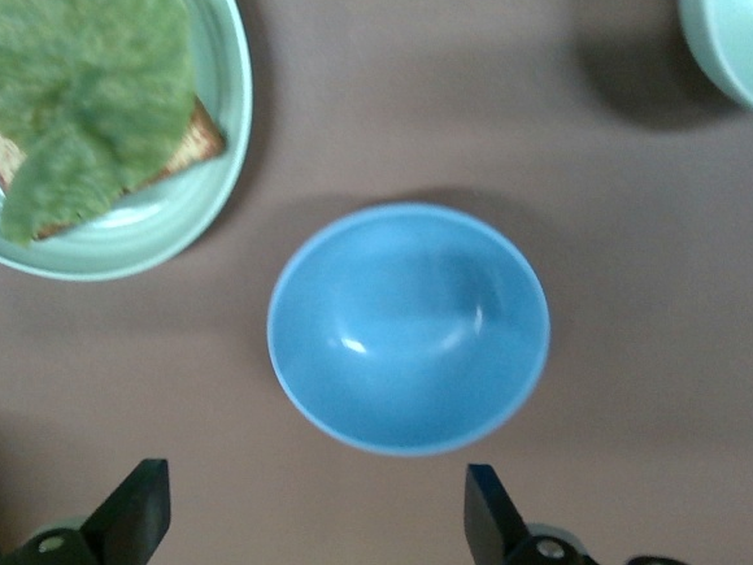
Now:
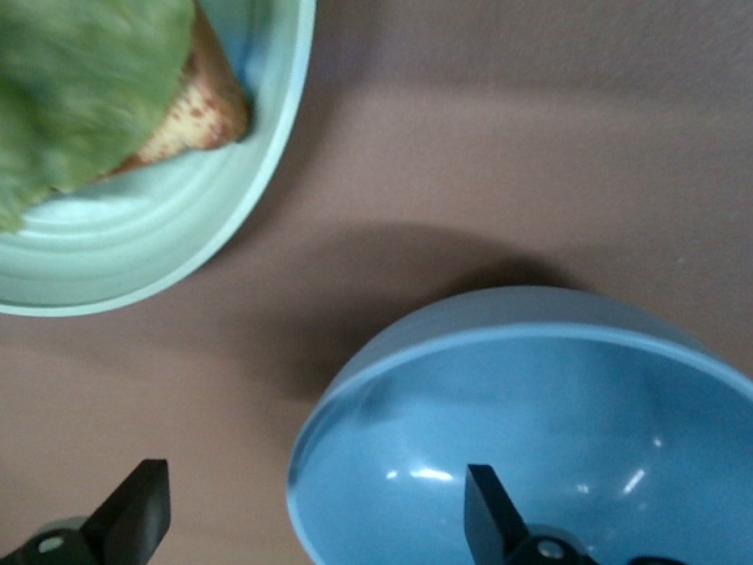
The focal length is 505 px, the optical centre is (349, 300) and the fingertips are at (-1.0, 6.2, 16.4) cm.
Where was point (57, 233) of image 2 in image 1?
[111, 231]
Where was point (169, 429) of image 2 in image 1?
[188, 373]
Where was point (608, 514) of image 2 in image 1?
[452, 361]
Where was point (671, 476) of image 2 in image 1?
[485, 331]
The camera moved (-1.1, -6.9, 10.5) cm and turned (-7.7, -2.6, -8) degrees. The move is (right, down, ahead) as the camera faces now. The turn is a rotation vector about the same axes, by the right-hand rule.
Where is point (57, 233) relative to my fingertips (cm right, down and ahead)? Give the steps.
Same point in image 1: (111, 231)
Lens distortion: small
With the camera's turn undone = (111, 231) rotated by (7.7, 2.6, 8) degrees = (148, 131)
Parallax in y = 131 - 233 = -102 px
Pixels from centre = 131 - 300 = -169 px
Depth = (focal length × move down - pixels from centre × move ahead) / parallax = (505 × (-6.9) - (-169) × 10.5) / (-102) = (-3484.5 - (-1774.5)) / (-102) = -1710 / (-102) = 16.8 cm
Right of the camera = (x - centre x) × depth / focal length = (57 - 349) × 16.8 / 505 = -9.7 cm
Down from the camera = (y - centre y) × depth / focal length = (233 - 300) × 16.8 / 505 = -2.2 cm
From the fingertips = (right, down, depth) - fingertips = (-9.7, -2.2, 16.8) - (-1.0, 6.2, 16.4) = (-8.7, -8.4, 0.4) cm
Is that point where the fingertips would close? no
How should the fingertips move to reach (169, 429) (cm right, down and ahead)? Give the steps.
Same point in image 1: (188, 373)
Lens distortion: small
With the camera's turn undone = (188, 373) rotated by (7.7, 2.6, 8) degrees = (210, 283)
Parallax in y = 283 - 429 = -146 px
Pixels from centre = 283 - 300 = -17 px
Depth = (focal length × move down - pixels from centre × move ahead) / parallax = (505 × (-6.9) - (-17) × 10.5) / (-146) = (-3484.5 - (-178.5)) / (-146) = -3306 / (-146) = 22.6 cm
Right of the camera = (x - centre x) × depth / focal length = (169 - 349) × 22.6 / 505 = -8.1 cm
Down from the camera = (y - centre y) × depth / focal length = (429 - 300) × 22.6 / 505 = 5.8 cm
From the fingertips = (right, down, depth) - fingertips = (-8.1, 5.8, 22.6) - (-1.0, 6.2, 16.4) = (-7.1, -0.4, 6.2) cm
Is that point where the fingertips would close? no
